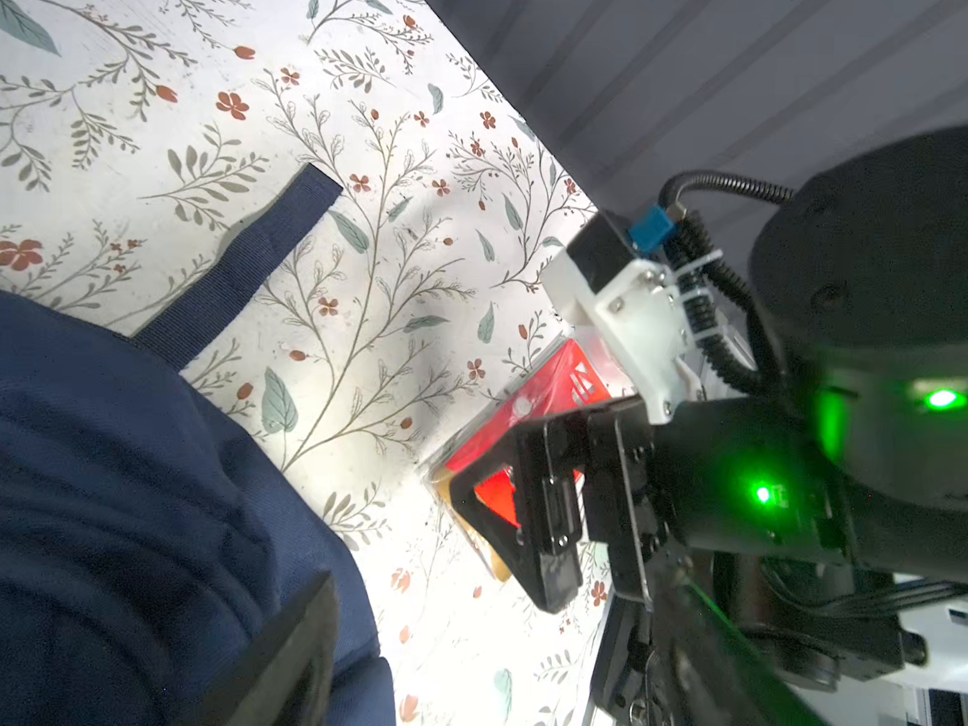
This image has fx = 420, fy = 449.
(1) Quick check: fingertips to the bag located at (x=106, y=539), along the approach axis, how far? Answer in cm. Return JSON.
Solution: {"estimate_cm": 1.6}
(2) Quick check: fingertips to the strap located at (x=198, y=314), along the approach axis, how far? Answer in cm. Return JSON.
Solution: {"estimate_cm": 13.6}
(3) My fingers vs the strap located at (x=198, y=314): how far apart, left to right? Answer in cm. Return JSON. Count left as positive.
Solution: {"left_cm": 14.5}
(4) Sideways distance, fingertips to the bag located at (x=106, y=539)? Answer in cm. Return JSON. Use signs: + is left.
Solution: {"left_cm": 9.9}
